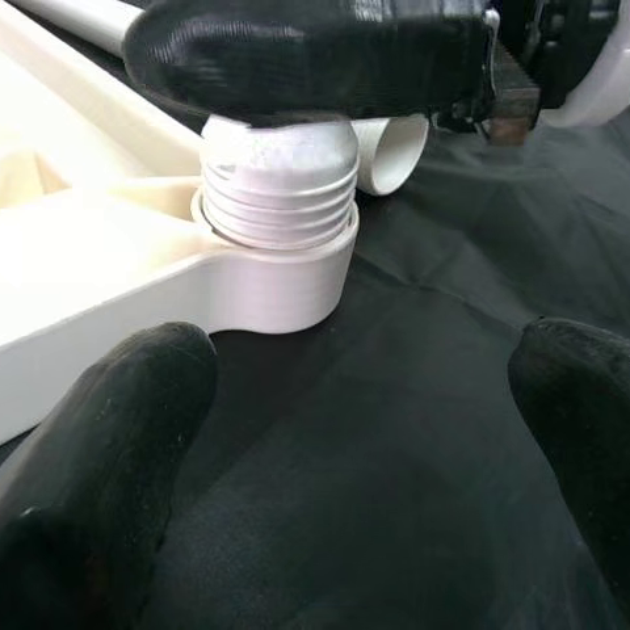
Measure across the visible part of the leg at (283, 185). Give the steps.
Physical size ≈ 4.3 cm
Opposite edges: (201, 182), (354, 188)
Size in the image = sqrt((354 - 201)^2 + (188 - 182)^2) = 153 px
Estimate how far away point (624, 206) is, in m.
0.319
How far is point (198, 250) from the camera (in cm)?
15.2
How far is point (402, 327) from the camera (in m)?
0.212
